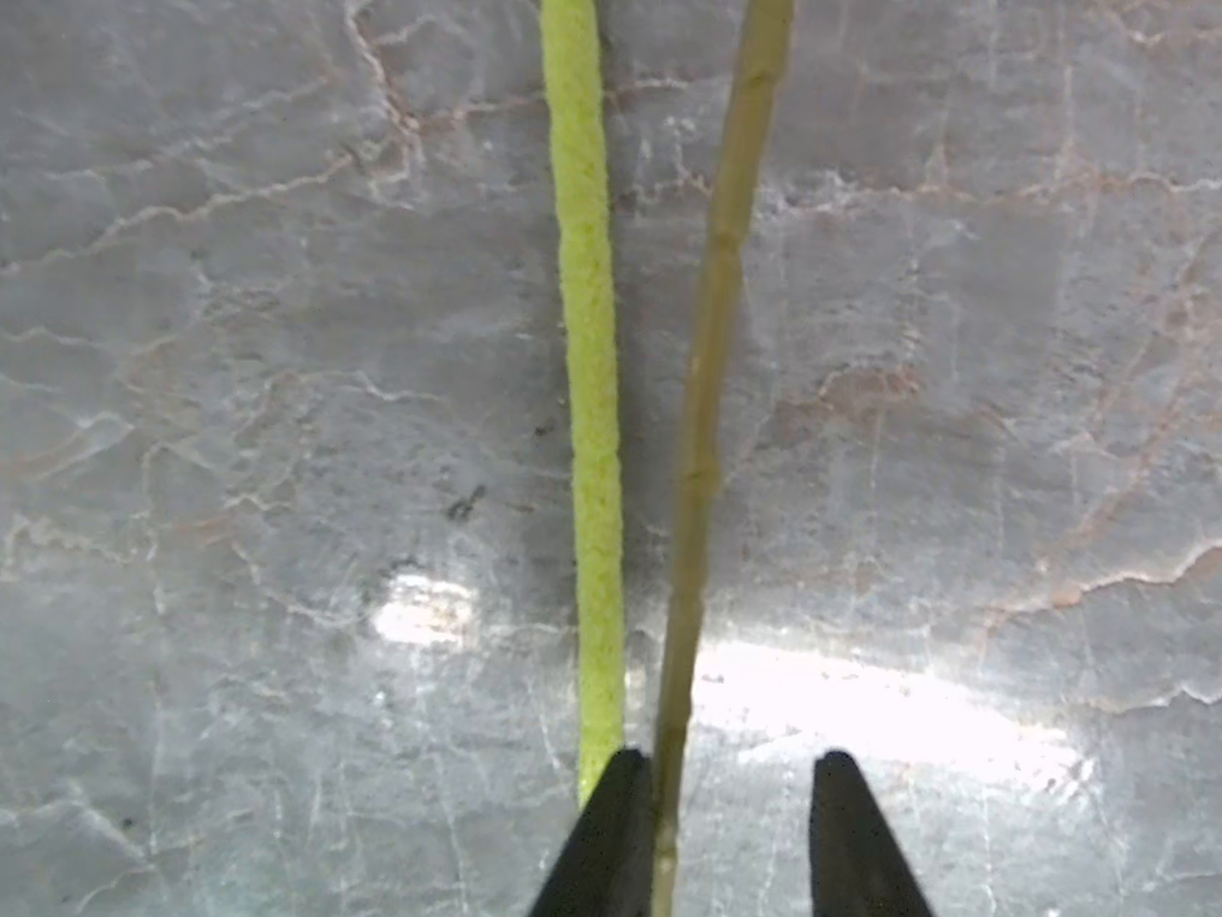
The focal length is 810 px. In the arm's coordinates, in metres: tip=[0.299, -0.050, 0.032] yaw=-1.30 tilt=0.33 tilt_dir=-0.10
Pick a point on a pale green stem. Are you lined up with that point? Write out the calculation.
Pale green stem: at (579, 125)
Where the gripper would land: (702, 681)
Gap right in the image: about -0.015 m
Gap up in the image: about 0.074 m
Image right, in the arm's axes = (cos(yaw), sin(yaw)) = (cos(-1.30), sin(-1.30)) = (0.267, -0.964)
Image up, in the arm's axes = (-sin(yaw), cos(yaw)) = (0.964, 0.267)
Move = gap right * image right + gap up * image up = -0.015 * (0.267, -0.964) + 0.074 * (0.964, 0.267) = (0.067, 0.034) m
Goal = tip + move = (0.299, -0.050) + (0.067, 0.034) = (0.366, -0.016) m
Length of the move = sqrt(0.067^2 + 0.034^2) = 0.075 m
Lined up (within 0.02 m)? 0.075 >= 0.02, so no
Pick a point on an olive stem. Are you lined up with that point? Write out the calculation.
Olive stem: at (747, 189)
Where the gripper would land: (702, 681)
Gap right in the image: about 0.006 m
Gap up in the image: about 0.066 m
Image right, in the arm's axes = (cos(yaw), sin(yaw)) = (cos(-1.30), sin(-1.30)) = (0.267, -0.964)
Image up, in the arm's axes = (-sin(yaw), cos(yaw)) = (0.964, 0.267)
Move = gap right * image right + gap up * image up = 0.006 * (0.267, -0.964) + 0.066 * (0.964, 0.267) = (0.065, 0.012) m
Goal = tip + move = (0.299, -0.050) + (0.065, 0.012) = (0.364, -0.038) m
Length of the move = sqrt(0.065^2 + 0.012^2) = 0.066 m
Lined up (within 0.02 m)? 0.066 >= 0.02, so no
